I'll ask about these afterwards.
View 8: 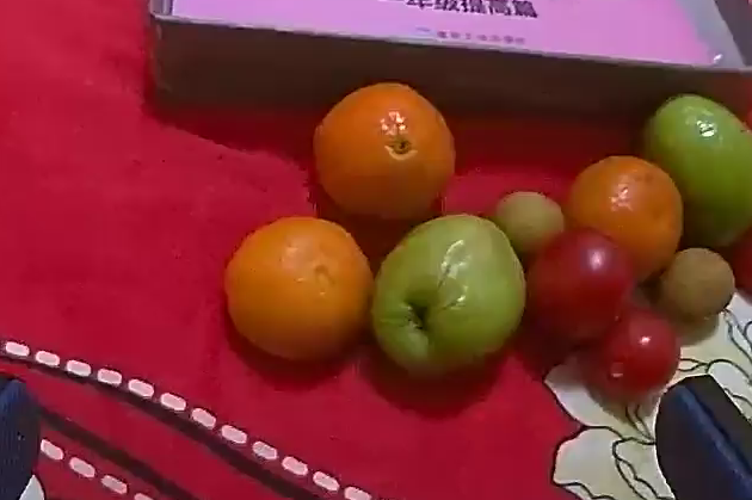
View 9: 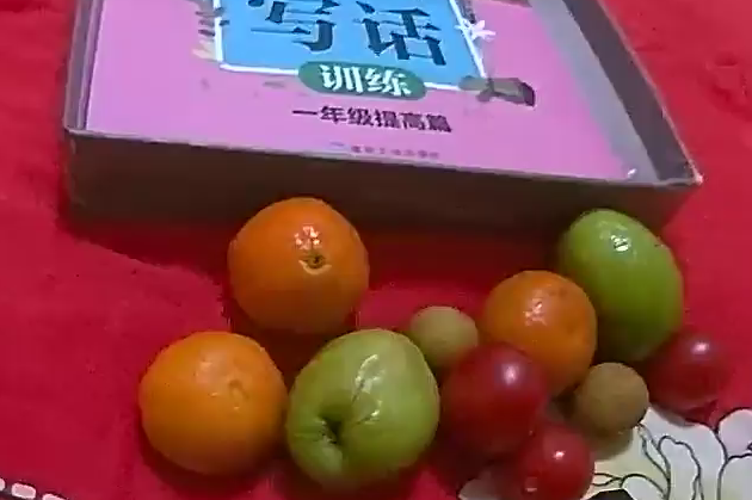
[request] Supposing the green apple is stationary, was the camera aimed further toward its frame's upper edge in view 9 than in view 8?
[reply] Yes.
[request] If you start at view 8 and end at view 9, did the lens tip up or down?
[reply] Up.
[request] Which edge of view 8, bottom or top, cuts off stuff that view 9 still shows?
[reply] Top.
